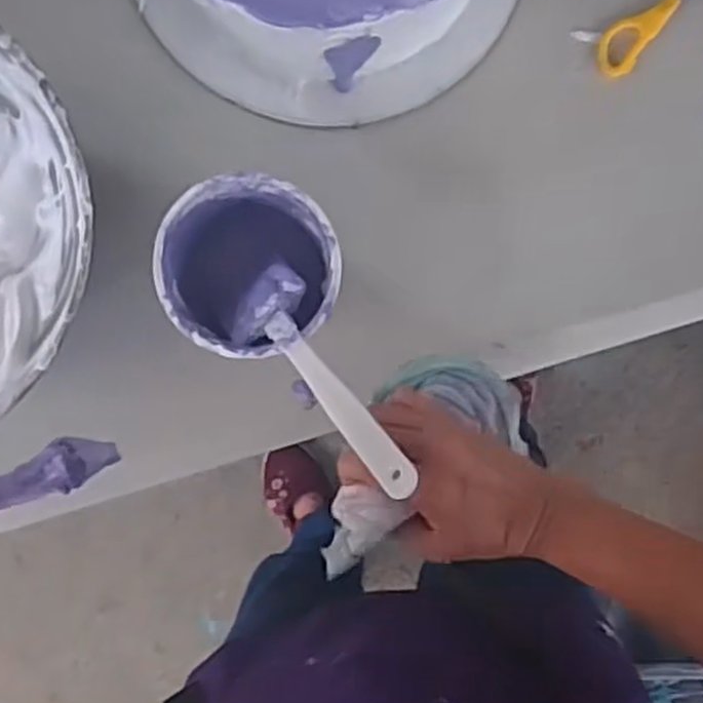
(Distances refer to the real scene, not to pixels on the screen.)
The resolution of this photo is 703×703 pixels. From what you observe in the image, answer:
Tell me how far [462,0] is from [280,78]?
0.118 meters

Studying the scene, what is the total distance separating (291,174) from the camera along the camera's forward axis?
1.862 ft

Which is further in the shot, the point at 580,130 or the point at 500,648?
the point at 580,130

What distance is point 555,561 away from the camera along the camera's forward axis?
1.357 ft

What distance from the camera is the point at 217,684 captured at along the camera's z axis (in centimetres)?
50.9

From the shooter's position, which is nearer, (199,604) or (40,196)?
(40,196)

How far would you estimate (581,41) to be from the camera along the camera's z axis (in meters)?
0.507

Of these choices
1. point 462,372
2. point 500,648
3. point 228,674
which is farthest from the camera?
point 228,674

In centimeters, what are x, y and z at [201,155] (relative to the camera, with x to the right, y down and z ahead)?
(-10.1, -13.2, 56.7)

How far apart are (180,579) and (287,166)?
31.90 inches

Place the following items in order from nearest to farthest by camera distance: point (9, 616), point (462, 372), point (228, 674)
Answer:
point (462, 372) < point (228, 674) < point (9, 616)

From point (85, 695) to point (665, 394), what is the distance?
96.2 centimetres

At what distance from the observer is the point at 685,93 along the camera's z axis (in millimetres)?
511

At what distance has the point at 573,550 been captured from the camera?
0.411m

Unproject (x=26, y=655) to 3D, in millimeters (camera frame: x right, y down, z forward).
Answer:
(-464, 434, 1170)

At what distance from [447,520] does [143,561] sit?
88.8cm

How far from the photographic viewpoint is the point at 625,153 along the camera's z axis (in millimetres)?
513

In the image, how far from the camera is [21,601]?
116.0 centimetres

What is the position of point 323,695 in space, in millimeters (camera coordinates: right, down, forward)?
(-14, 176, 414)

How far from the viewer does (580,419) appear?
1201 millimetres

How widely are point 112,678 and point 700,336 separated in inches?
39.88

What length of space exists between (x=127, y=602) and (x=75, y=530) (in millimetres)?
134

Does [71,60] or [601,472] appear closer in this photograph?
[71,60]
